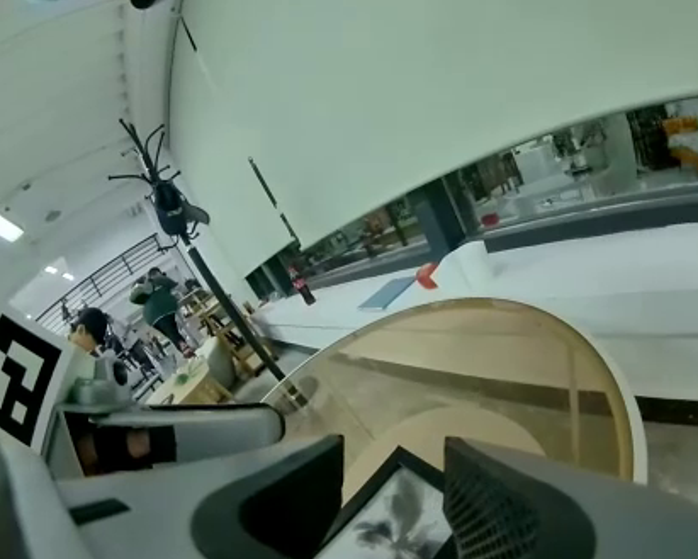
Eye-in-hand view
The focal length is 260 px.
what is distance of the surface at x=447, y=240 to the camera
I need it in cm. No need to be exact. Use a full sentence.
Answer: From the lens, the surface at x=447, y=240 is about 82cm away.
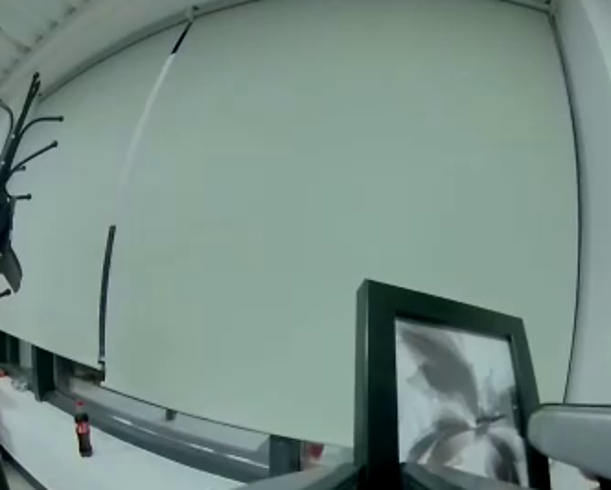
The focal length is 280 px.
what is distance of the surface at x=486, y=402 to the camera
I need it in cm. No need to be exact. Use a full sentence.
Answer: From the lens, the surface at x=486, y=402 is about 10cm away.
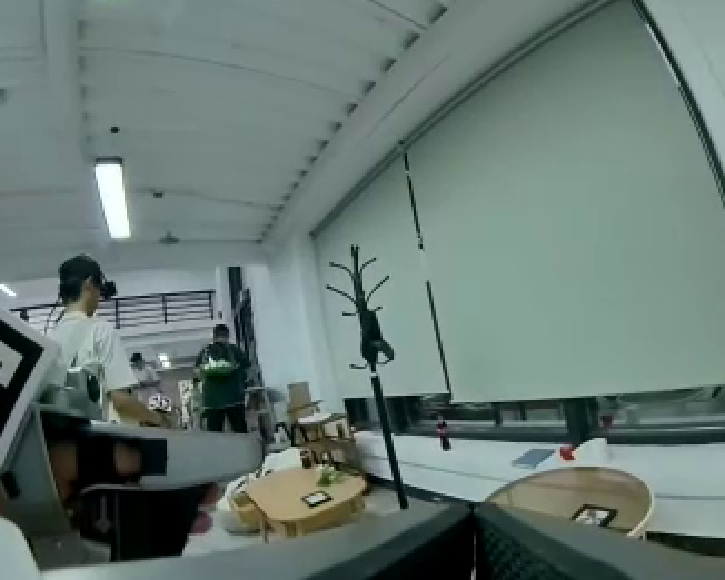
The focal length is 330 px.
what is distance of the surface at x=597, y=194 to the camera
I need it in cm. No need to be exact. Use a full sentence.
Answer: From the lens, the surface at x=597, y=194 is about 124cm away.
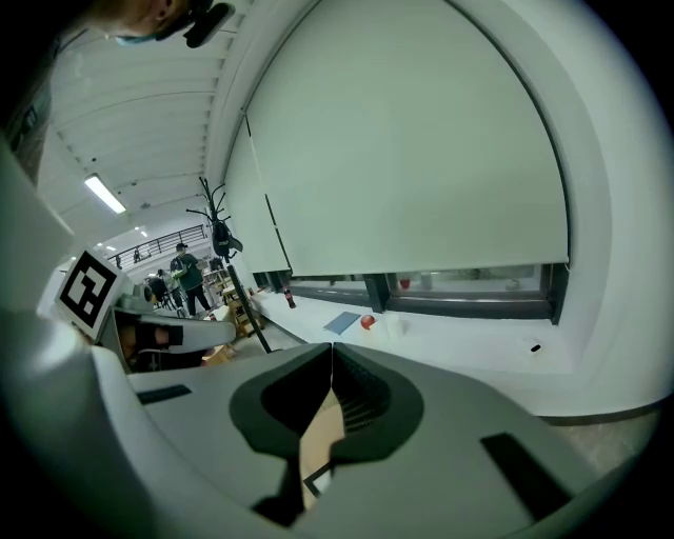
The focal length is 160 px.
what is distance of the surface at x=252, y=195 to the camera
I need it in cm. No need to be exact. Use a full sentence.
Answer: From the lens, the surface at x=252, y=195 is about 156cm away.
